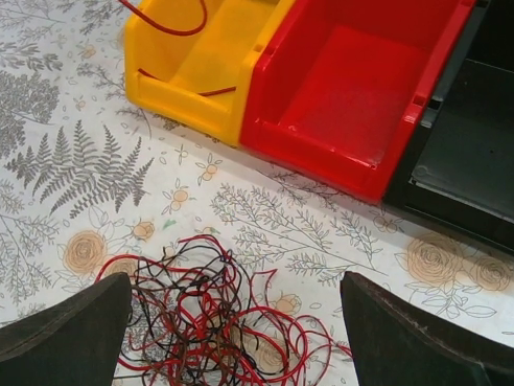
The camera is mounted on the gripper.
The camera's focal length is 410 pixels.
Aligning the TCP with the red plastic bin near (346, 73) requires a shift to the right.
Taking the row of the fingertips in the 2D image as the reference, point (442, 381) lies below it.
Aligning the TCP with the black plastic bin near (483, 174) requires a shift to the right.
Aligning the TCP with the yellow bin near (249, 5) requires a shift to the right.
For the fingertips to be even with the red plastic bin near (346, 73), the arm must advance 27 cm.
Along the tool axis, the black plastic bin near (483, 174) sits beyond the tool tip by 16 cm.
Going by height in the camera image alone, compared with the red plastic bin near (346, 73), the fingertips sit lower.
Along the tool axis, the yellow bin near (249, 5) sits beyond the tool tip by 36 cm.
